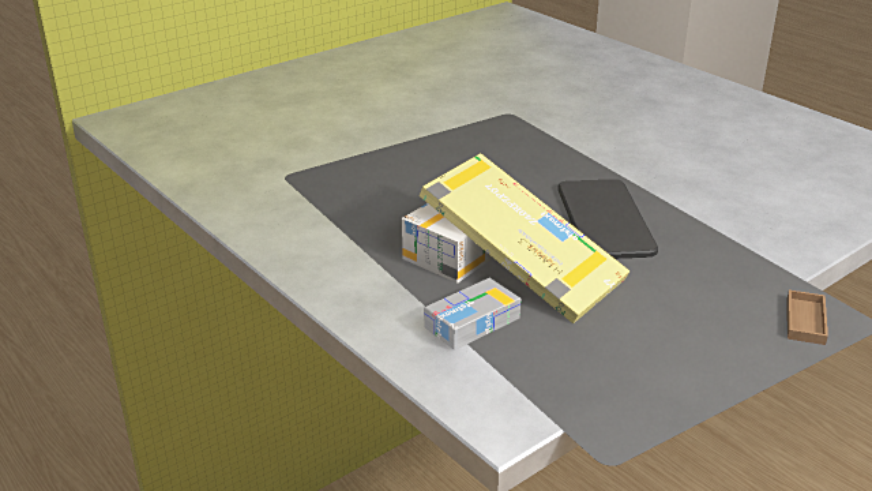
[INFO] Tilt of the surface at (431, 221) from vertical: 89 degrees
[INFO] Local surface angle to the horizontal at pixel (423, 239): 90 degrees
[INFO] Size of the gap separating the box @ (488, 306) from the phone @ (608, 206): 4.9 inches
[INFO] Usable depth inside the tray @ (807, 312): 0.3 inches
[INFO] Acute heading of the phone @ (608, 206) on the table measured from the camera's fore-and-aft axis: 5 degrees
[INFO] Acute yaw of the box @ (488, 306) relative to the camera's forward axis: 52 degrees
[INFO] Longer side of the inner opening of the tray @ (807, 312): 2.4 inches
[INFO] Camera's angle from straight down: 58 degrees
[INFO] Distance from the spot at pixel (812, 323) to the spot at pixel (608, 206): 10.2 inches
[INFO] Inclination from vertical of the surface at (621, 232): 90 degrees
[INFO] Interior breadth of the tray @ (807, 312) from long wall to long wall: 1.1 inches
